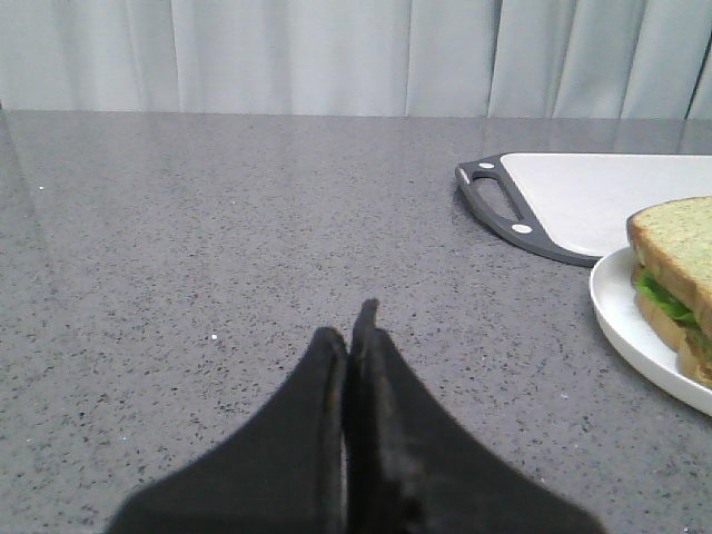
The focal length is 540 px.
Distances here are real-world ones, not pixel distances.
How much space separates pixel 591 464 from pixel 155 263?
30.1 cm

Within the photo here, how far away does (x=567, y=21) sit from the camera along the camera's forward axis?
70.6 cm

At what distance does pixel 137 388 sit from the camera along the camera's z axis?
0.277 meters

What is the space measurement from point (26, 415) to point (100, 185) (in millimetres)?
308

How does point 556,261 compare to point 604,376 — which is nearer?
point 604,376

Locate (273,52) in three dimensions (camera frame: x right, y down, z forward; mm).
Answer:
(-111, -250, 724)

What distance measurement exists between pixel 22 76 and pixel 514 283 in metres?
0.712

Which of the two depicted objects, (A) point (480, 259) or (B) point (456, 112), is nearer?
(A) point (480, 259)

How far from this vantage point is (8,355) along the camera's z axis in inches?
11.82

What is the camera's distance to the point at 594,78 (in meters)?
0.746

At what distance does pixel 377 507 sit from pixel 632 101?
2.667ft

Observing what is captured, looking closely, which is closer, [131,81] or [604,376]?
[604,376]

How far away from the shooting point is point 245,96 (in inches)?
29.63

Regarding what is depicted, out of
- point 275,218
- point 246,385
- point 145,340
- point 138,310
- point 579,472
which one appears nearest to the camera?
point 579,472

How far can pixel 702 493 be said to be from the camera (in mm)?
224

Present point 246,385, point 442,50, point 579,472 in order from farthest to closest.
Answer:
point 442,50 > point 246,385 > point 579,472

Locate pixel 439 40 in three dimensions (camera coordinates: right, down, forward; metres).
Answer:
(0.108, -0.263, 0.715)

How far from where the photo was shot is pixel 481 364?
0.296 meters

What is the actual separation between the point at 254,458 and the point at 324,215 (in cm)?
40.4

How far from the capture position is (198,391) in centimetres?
27.6

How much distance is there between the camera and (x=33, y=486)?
8.87 inches

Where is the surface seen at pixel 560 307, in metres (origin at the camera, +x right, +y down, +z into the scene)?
(0.128, 0.041, 0.346)

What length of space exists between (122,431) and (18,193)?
349mm
